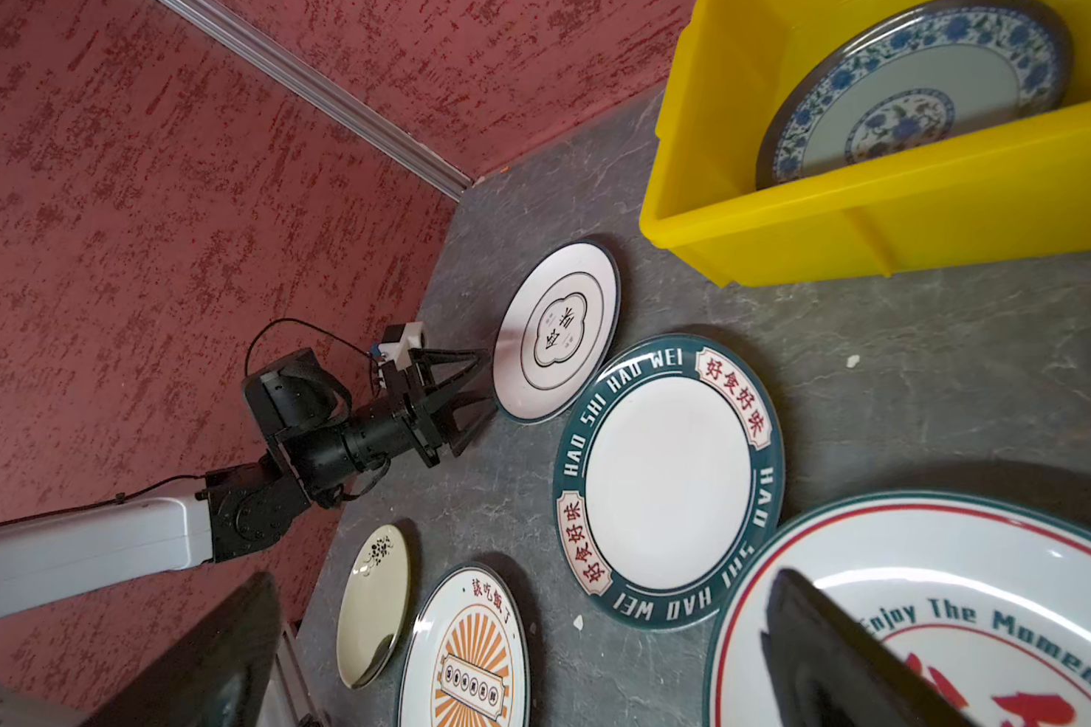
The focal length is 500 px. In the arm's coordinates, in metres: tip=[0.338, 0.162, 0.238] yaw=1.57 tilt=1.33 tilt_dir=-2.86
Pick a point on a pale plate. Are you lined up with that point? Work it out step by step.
Pale plate: at (668, 469)
Spot straight below the gripper: (941, 717)
Error right in the picture: about -0.092 m
Error up in the picture: about 0.134 m
Picture right, in the arm's axes = (cos(yaw), sin(yaw)) = (cos(1.57), sin(1.57)) = (0.001, 1.000)
Picture up, in the arm's axes = (-sin(yaw), cos(yaw)) = (-1.000, 0.001)
Move = error right * picture right + error up * picture up = -0.092 * (0.001, 1.000) + 0.134 * (-1.000, 0.001) = (-0.134, -0.092) m
Target = tip + move = (0.338, 0.162) + (-0.134, -0.092) = (0.204, 0.070) m
Distance to move = sqrt((-0.134)^2 + (-0.092)^2) = 0.163 m
Lined up (within 0.02 m)? 0.163 >= 0.02, so no
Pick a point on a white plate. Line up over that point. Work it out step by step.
White plate: at (559, 319)
Spot straight below the gripper: (941, 717)
Error right in the picture: about -0.175 m
Error up in the picture: about 0.318 m
Picture right, in the arm's axes = (cos(yaw), sin(yaw)) = (cos(1.57), sin(1.57)) = (0.001, 1.000)
Picture up, in the arm's axes = (-sin(yaw), cos(yaw)) = (-1.000, 0.001)
Move = error right * picture right + error up * picture up = -0.175 * (0.001, 1.000) + 0.318 * (-1.000, 0.001) = (-0.318, -0.175) m
Target = tip + move = (0.338, 0.162) + (-0.318, -0.175) = (0.020, -0.013) m
Distance to move = sqrt((-0.318)^2 + (-0.175)^2) = 0.363 m
Lined up before the move (within 0.02 m)? 0.363 >= 0.02, so no
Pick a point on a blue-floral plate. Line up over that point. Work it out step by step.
Blue-floral plate: at (959, 66)
Spot straight below the gripper: (941, 717)
Error right in the picture: about 0.153 m
Error up in the picture: about 0.265 m
Picture right, in the arm's axes = (cos(yaw), sin(yaw)) = (cos(1.57), sin(1.57)) = (0.001, 1.000)
Picture up, in the arm's axes = (-sin(yaw), cos(yaw)) = (-1.000, 0.001)
Move = error right * picture right + error up * picture up = 0.153 * (0.001, 1.000) + 0.265 * (-1.000, 0.001) = (-0.265, 0.153) m
Target = tip + move = (0.338, 0.162) + (-0.265, 0.153) = (0.073, 0.315) m
Distance to move = sqrt((-0.265)^2 + 0.153^2) = 0.306 m
Lined up before the move (within 0.02 m)? 0.306 >= 0.02, so no
